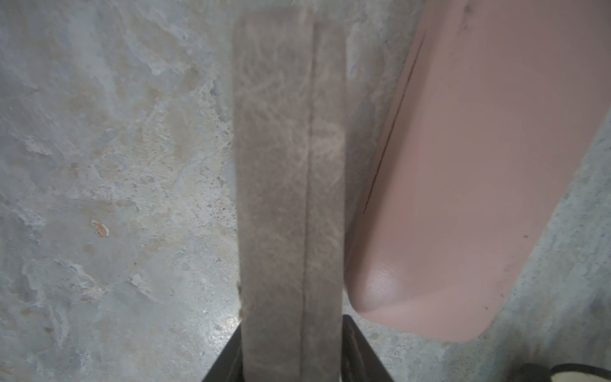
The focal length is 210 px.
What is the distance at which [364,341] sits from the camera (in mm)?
77

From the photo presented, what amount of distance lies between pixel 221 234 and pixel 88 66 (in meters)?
0.10

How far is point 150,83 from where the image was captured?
0.362ft

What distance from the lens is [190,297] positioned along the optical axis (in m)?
0.14

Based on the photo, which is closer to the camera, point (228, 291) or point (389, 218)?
point (389, 218)

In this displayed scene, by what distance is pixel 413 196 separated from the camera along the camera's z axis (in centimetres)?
9.1

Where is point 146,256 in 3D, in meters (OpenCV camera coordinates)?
(-0.094, 0.034, 0.133)

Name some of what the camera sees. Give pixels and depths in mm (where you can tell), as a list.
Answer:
- shut pink case (462, 165): 89 mm
- marbled case (287, 165)

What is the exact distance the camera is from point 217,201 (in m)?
0.12

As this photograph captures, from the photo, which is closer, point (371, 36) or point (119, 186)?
point (371, 36)

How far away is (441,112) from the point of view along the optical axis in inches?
3.31

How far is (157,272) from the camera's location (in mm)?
135

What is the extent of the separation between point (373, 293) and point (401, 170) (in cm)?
5.4

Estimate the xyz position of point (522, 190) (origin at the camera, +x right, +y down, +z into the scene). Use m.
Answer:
(0.096, -0.003, 0.091)

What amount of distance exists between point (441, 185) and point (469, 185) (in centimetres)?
1.2

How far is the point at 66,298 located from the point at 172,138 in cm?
12.9

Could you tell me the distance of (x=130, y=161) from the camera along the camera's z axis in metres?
0.12

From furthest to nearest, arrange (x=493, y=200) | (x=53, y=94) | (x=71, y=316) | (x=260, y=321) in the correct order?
(x=71, y=316) → (x=53, y=94) → (x=493, y=200) → (x=260, y=321)
